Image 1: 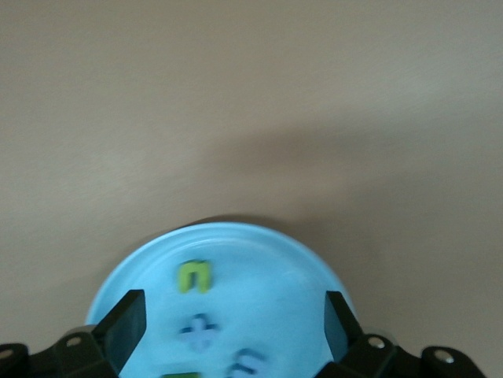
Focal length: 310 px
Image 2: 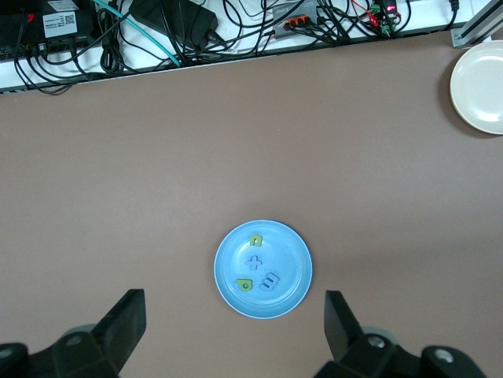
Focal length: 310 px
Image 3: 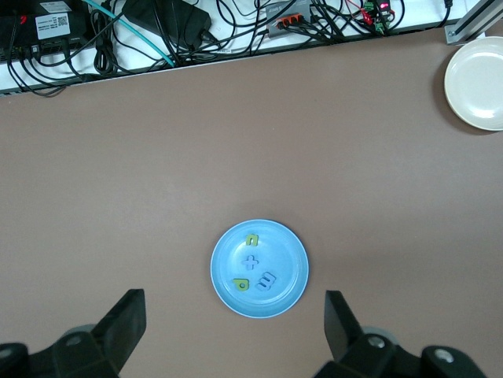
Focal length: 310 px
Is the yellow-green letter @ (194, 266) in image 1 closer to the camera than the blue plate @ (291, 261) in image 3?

Yep.

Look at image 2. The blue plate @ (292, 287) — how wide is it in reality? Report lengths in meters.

0.204 m.

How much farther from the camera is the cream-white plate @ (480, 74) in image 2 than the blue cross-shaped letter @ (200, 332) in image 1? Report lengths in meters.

0.414 m.

